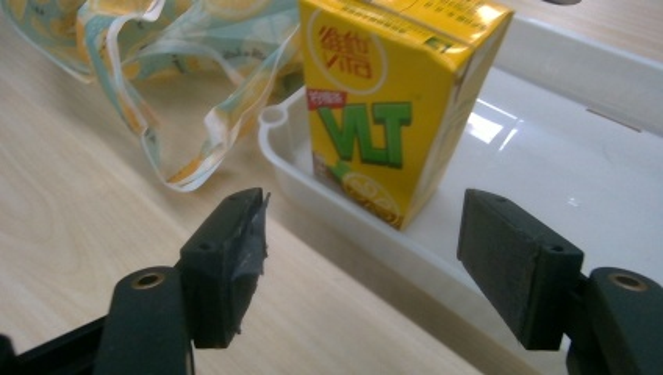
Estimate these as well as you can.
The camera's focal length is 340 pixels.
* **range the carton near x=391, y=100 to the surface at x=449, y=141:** 39 millimetres.
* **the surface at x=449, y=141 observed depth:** 147 millimetres.
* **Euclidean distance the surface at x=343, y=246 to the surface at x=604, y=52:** 215 millimetres.
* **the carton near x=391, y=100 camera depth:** 124 millimetres.
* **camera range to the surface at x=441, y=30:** 106 millimetres.
